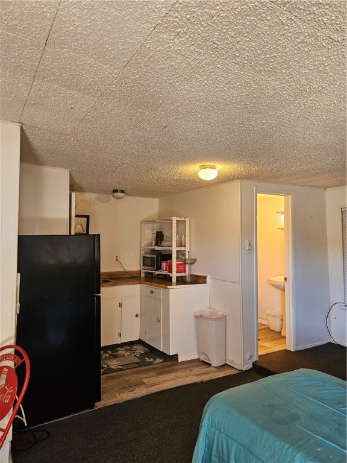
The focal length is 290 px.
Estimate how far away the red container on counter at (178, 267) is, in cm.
428.9
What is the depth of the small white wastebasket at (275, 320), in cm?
497.3
